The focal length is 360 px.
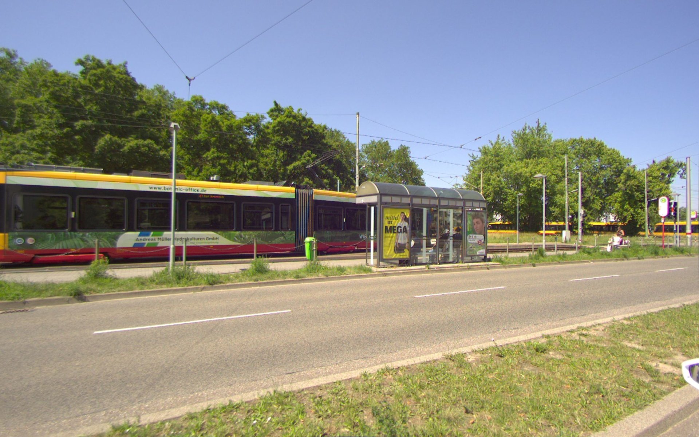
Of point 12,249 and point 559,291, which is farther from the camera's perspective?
point 12,249

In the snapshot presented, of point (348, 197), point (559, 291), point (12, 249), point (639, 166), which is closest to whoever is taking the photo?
point (559, 291)

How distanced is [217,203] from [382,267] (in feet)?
32.8

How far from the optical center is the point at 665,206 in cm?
2928

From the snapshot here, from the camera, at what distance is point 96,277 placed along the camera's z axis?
864 cm

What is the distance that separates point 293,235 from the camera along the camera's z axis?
1761 centimetres

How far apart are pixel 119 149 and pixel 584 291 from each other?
3458cm

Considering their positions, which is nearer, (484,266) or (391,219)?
(391,219)

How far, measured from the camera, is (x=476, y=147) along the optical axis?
233 feet

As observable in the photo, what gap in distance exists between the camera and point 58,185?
12.7 m

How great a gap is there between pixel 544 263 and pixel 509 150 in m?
65.0

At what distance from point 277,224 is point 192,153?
24.4 meters

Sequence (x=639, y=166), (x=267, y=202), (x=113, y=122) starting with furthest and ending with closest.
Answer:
(x=639, y=166) > (x=113, y=122) > (x=267, y=202)

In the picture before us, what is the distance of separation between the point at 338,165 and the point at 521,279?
4111 cm

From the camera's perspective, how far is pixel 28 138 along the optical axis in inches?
1151

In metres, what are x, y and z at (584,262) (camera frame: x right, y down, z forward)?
(10.91, 1.84, 16.83)

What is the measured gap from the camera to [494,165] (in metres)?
68.0

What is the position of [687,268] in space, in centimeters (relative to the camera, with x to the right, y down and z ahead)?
(1303, 178, 1390)

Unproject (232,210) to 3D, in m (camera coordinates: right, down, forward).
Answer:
(-5.35, -0.45, 15.99)

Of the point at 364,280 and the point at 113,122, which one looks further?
the point at 113,122

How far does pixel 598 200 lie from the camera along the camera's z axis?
73288 millimetres

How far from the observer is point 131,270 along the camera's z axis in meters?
10.4

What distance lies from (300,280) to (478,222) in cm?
843
